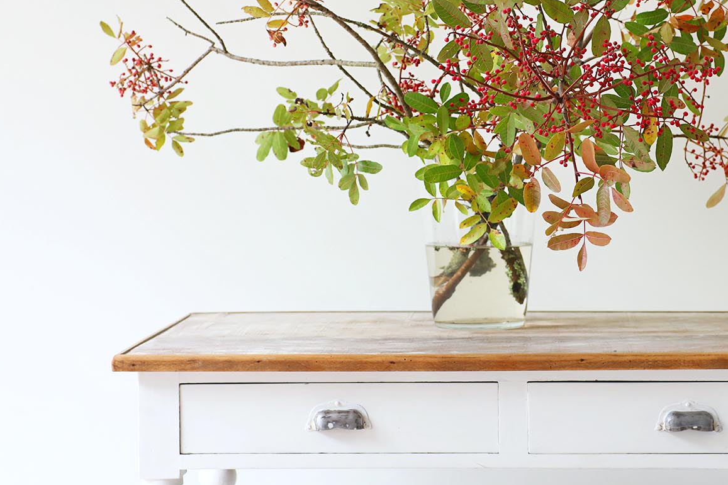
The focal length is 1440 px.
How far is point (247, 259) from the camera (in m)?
2.808
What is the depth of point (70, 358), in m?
2.804
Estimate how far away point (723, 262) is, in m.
2.778
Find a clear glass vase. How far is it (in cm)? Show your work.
Pixel: (479, 275)
Edge pixels: (473, 329), (484, 234)
Apparent size = √((484 - 473)² + (329 - 234)²) = 96 px
True size ≈ 15.1 cm
Distance from the camera = focal length × true size / apparent size = 1440 × 15.1 / 96 = 226.5 cm
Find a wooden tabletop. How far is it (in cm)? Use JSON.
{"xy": [519, 345], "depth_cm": 218.0}
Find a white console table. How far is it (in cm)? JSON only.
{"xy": [515, 399], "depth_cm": 214.1}
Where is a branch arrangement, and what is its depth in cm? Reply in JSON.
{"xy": [539, 20], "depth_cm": 213.4}
